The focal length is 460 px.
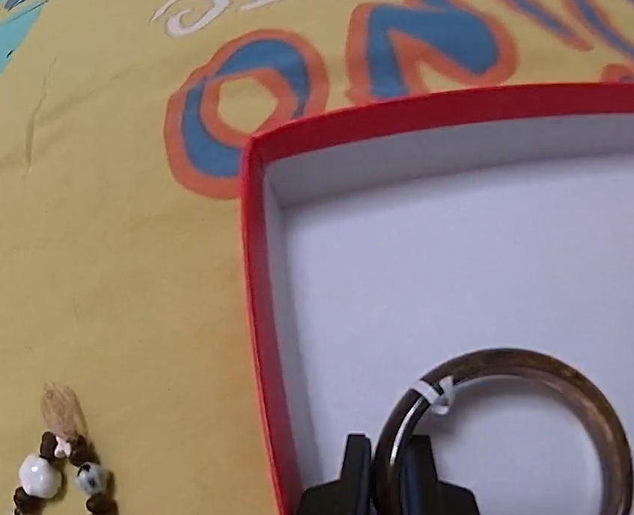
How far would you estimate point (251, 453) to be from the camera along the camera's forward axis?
12.6cm

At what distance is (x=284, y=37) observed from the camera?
23.7 centimetres

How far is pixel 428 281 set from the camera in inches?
5.79

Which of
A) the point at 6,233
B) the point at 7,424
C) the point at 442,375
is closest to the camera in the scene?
the point at 442,375

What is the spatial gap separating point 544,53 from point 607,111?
6.9cm

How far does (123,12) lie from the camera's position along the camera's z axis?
0.325m

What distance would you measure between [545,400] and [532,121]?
100 millimetres

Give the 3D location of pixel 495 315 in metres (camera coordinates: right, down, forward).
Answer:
(0.056, 0.018, 0.137)

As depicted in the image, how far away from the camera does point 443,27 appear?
0.218 meters

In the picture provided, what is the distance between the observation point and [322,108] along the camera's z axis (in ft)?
0.659

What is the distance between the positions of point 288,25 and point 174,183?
0.407ft

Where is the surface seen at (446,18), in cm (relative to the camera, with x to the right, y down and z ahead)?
(6.5, -13.6, 22.5)

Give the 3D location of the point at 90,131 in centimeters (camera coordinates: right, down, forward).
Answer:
(-12.4, -7.2, 22.4)

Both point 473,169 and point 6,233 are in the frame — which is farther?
point 6,233

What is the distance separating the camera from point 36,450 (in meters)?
0.135

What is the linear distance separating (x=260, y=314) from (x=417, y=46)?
6.42 inches

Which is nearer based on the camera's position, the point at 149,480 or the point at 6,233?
the point at 149,480

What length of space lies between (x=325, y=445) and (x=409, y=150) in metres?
0.102

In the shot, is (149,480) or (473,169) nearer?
(149,480)

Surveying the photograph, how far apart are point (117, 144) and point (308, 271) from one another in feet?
0.428

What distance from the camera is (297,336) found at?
0.142 m

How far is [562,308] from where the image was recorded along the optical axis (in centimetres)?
13.5

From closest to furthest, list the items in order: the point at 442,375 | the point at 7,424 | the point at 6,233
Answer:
the point at 442,375
the point at 7,424
the point at 6,233
